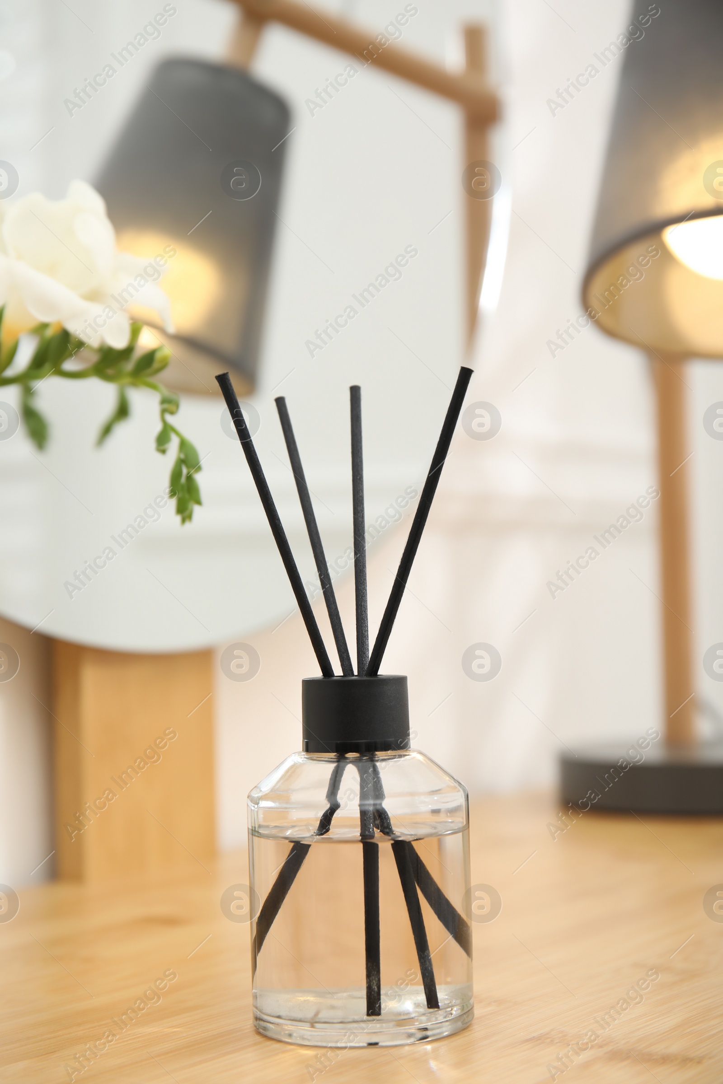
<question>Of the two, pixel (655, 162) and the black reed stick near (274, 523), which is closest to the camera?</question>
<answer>Should be the black reed stick near (274, 523).</answer>
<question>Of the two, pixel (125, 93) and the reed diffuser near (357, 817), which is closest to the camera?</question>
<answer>Should be the reed diffuser near (357, 817).</answer>
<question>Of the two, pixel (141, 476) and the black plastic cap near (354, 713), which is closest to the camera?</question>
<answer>Should be the black plastic cap near (354, 713).</answer>
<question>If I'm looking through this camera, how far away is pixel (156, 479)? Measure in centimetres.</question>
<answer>Approximately 72.9 centimetres.</answer>
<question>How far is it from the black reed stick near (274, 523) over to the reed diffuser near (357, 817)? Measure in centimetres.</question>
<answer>About 9.2 centimetres apart.</answer>
